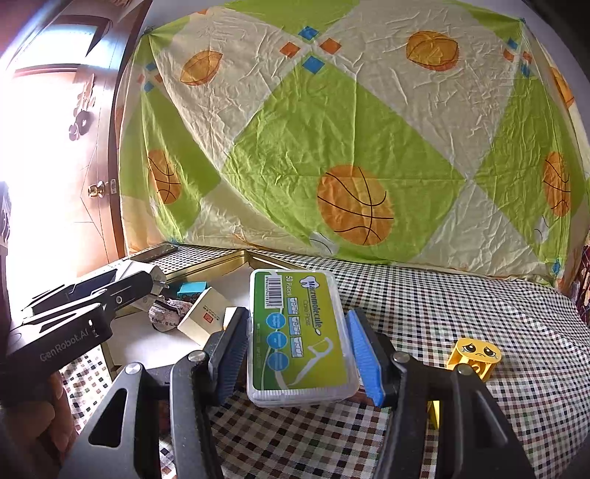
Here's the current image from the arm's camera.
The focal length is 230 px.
Depth-wise, the spot at pixel 261,230 or the spot at pixel 252,135: which comes first?
the spot at pixel 252,135
Taking 50 cm as the threshold, is the spot at pixel 178,318 beyond it from the camera?
no
What's the z-distance of the spot at pixel 133,168 from the camera?
~55.0 cm
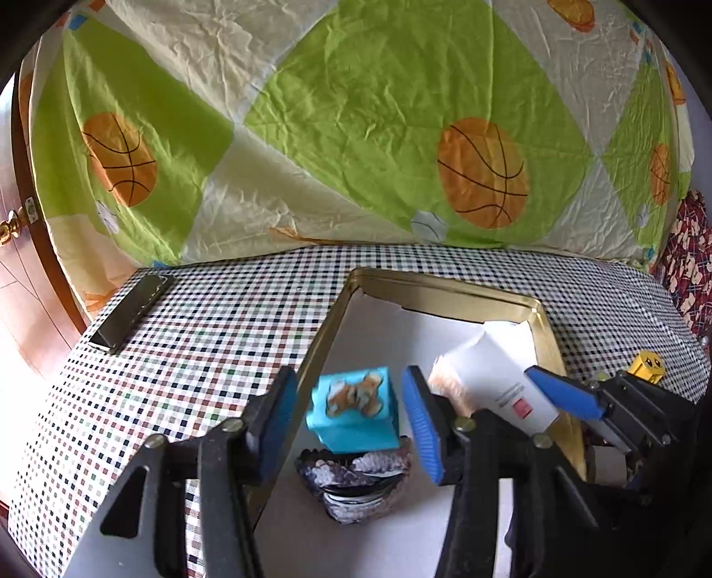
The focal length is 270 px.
Depth-wise, the spot at pixel 264,85 or the spot at pixel 156,420: which comes first?
the spot at pixel 156,420
Taking 5 cm as the threshold, is the spot at pixel 407,470 beyond it from the camera?
yes
What's the z-distance of the spot at pixel 185,190 from the camera?
~29.8 cm
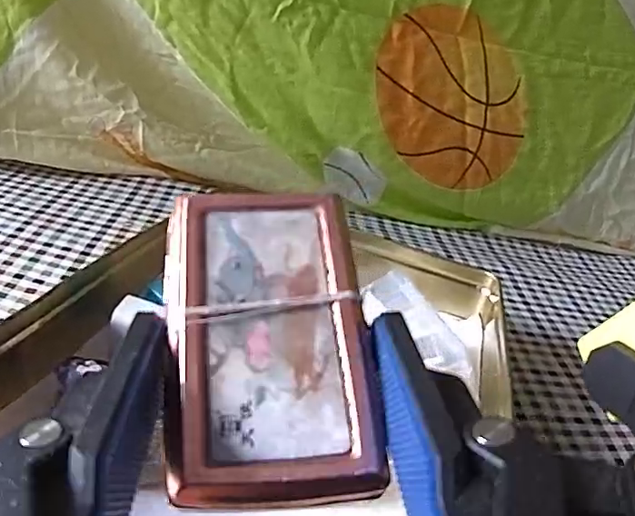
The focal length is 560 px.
Depth-wise, the spot at pixel 211,24 or the spot at pixel 471,346: which comes first?
the spot at pixel 471,346
Taking 20 cm as the threshold, is the spot at pixel 32,154 beyond it from the camera?
yes
What's the z-distance of the spot at pixel 424,373 from the camera?
~9.9 cm
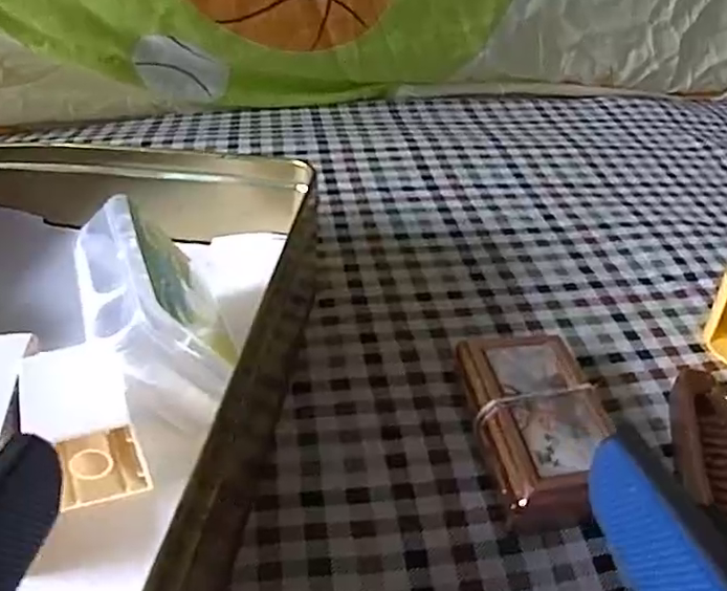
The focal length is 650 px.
Depth-wise, the spot at pixel 701,271 or the spot at pixel 76,446: which comes first?
the spot at pixel 76,446
Taking 70 cm as the threshold, is the spot at pixel 81,15 beyond it from the camera?
no
What's the z-distance of the spot at pixel 376,386 from the camera?
~22.6 cm
